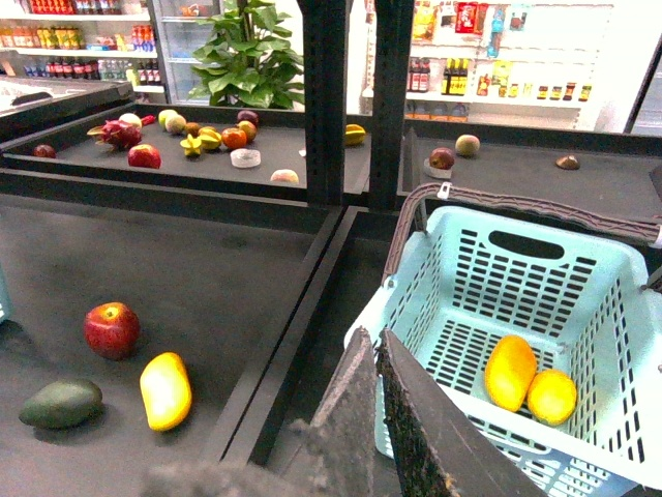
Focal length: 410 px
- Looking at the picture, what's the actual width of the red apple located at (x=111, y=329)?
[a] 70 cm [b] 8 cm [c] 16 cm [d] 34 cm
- b
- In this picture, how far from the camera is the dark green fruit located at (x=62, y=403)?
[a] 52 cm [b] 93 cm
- a
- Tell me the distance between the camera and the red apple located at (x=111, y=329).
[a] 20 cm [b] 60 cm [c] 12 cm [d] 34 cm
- b
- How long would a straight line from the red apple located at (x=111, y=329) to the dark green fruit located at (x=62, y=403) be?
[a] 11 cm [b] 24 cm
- a
